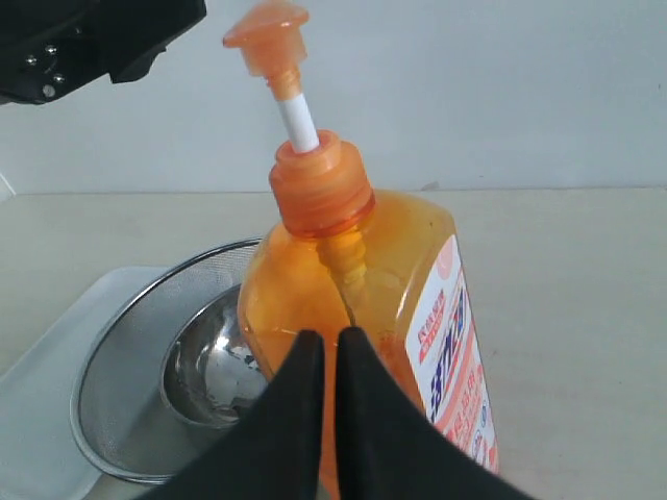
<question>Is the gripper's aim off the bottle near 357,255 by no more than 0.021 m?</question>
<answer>yes</answer>
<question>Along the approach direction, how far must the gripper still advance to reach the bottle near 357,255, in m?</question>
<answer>Approximately 0.057 m.</answer>
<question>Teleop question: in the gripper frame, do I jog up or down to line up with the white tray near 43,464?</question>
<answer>To aim directly at the white tray near 43,464, the end effector must shift, in its own frame, down.</answer>
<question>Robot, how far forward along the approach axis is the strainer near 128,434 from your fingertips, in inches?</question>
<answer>Roughly 8.8 in ahead of the tips.</answer>
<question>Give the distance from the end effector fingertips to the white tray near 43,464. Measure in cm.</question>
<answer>Estimated at 41.4 cm.</answer>
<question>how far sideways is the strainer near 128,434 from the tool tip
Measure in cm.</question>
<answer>Just about 15.6 cm to the left.</answer>
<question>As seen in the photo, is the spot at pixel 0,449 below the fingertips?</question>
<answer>Yes.</answer>
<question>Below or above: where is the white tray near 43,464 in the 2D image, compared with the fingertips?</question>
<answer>The white tray near 43,464 appears below the fingertips in the 2D image.</answer>
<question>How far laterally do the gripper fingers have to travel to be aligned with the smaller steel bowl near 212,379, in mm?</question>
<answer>91 mm to the left to line up with the smaller steel bowl near 212,379.</answer>
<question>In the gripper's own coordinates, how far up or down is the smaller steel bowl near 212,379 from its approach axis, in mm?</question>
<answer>The TCP, moving up or down in the gripper frame to center on the smaller steel bowl near 212,379, needs to go 181 mm down.</answer>
